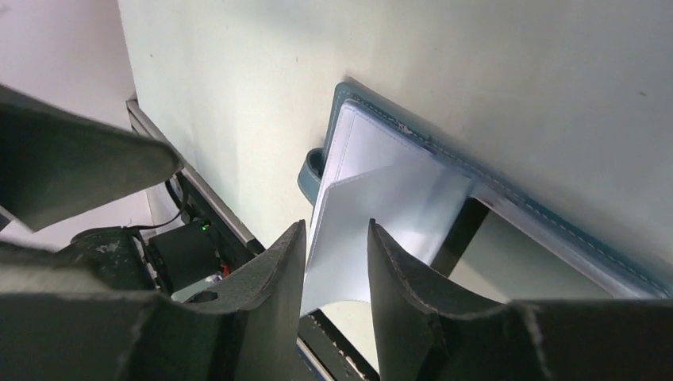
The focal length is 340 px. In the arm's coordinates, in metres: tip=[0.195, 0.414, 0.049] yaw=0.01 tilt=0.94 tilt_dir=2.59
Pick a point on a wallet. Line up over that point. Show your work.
Wallet: at (386, 175)
Going straight down, the gripper lands at: (335, 229)
Error right in the picture ≈ 0.013 m
Error up in the picture ≈ 0.025 m
Picture right, in the arm's axes = (cos(yaw), sin(yaw)) = (cos(0.01), sin(0.01)) = (1.000, 0.010)
Picture up, in the arm's axes = (-sin(yaw), cos(yaw)) = (-0.010, 1.000)
Move = error right × picture right + error up × picture up = 0.013 × (1.000, 0.010) + 0.025 × (-0.010, 1.000) = (0.013, 0.025) m
Target = tip + move = (0.195, 0.414) + (0.013, 0.025) = (0.208, 0.439) m
Distance to move = √(0.013² + 0.025²) = 0.028 m
Lined up before the move (within 0.02 m)? 0.028 ≥ 0.02, so no
